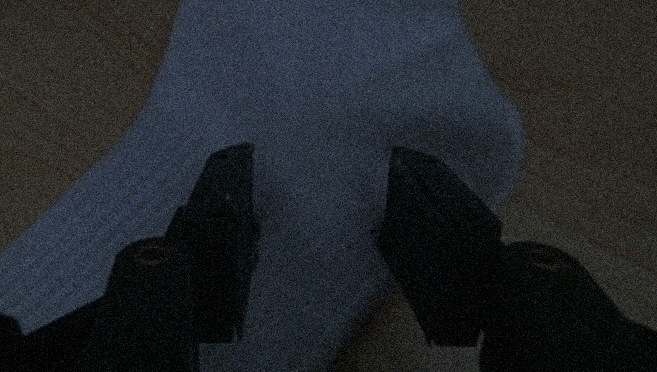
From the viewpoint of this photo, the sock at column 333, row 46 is 0.12 m away.
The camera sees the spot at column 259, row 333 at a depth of 0.09 m.
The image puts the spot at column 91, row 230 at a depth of 0.09 m.
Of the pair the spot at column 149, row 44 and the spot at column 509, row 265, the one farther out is the spot at column 149, row 44.
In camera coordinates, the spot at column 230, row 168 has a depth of 0.08 m.
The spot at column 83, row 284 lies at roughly 0.09 m from the camera.
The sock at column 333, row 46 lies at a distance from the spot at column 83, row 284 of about 0.09 m.
